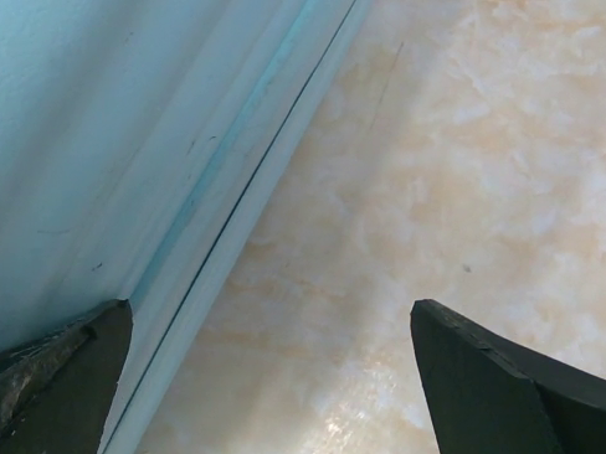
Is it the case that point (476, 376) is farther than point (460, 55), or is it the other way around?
point (460, 55)

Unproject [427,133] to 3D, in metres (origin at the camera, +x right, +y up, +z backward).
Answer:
(0.080, 0.060, -0.317)

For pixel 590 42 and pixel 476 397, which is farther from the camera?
pixel 590 42

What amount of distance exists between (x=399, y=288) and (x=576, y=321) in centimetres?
10.9

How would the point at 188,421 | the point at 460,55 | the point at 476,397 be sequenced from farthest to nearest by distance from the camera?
the point at 460,55, the point at 188,421, the point at 476,397

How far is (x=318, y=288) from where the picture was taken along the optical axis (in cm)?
30.4

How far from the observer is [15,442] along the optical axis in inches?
3.23

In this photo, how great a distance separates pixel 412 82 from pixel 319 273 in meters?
0.139

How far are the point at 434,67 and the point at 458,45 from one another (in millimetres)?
23

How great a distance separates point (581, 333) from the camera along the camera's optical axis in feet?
0.984

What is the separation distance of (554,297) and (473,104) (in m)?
0.131

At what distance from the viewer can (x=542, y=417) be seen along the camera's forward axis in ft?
0.260

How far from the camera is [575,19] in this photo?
0.328 m

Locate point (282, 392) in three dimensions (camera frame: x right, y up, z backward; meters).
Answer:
(-0.013, -0.101, -0.294)

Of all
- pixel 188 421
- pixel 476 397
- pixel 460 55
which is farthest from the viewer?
pixel 460 55

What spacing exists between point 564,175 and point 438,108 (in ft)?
0.293

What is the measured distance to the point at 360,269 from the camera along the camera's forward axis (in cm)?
30.5

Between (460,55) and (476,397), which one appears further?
(460,55)

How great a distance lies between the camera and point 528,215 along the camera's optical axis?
31.0 centimetres

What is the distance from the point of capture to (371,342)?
0.299m

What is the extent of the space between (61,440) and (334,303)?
0.214 meters

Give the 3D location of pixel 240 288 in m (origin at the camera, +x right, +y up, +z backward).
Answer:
(-0.040, -0.039, -0.303)

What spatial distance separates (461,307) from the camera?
302mm
